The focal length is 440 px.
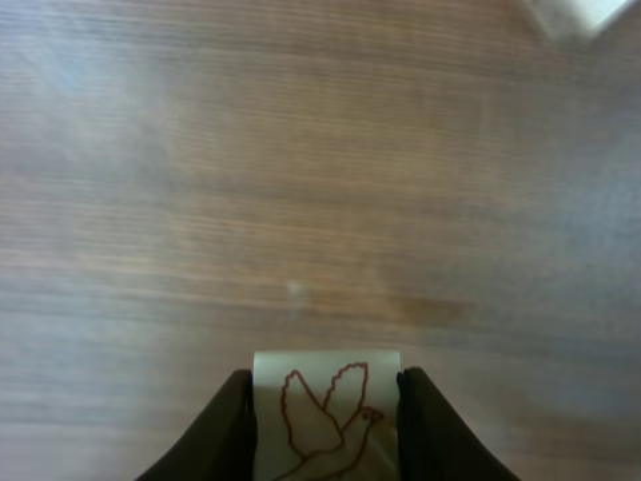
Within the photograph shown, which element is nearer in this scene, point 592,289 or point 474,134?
point 474,134

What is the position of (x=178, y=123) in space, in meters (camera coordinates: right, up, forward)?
(-0.059, 0.048, 0.181)

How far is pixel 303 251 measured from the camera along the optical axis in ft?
0.655

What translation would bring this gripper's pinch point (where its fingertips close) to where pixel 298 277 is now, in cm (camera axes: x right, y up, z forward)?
(-1.2, 1.7, 10.9)

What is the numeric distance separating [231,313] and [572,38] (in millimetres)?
190

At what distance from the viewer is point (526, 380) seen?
22.6cm

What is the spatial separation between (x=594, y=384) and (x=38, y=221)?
28.7cm

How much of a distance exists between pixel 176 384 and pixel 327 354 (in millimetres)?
164

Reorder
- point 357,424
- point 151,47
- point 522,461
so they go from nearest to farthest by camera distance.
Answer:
1. point 357,424
2. point 151,47
3. point 522,461

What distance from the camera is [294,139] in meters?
0.184

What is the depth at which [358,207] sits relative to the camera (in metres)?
0.193

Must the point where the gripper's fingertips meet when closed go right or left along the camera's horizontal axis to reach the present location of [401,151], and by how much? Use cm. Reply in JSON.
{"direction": "right", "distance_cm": 3.3}

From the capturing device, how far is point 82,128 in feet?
0.593

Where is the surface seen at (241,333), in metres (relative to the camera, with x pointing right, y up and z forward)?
(-0.039, -0.045, 0.213)

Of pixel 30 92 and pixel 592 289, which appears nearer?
pixel 30 92

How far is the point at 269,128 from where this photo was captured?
182 mm

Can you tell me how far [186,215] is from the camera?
0.193 meters

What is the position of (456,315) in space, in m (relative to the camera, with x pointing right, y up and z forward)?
(0.067, -0.037, 0.212)

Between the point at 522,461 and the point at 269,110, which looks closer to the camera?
the point at 269,110

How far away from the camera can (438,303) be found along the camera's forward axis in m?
0.210

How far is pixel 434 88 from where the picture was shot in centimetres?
17.8

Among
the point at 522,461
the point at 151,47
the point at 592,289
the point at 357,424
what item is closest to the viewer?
the point at 357,424

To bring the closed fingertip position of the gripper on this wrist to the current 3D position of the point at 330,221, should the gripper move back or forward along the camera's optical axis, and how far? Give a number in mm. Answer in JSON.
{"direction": "forward", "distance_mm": 100}

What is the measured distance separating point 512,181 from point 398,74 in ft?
0.227

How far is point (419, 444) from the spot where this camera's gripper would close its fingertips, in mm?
28

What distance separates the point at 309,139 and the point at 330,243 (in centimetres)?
4.8

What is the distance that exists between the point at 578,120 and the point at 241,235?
15.6 centimetres
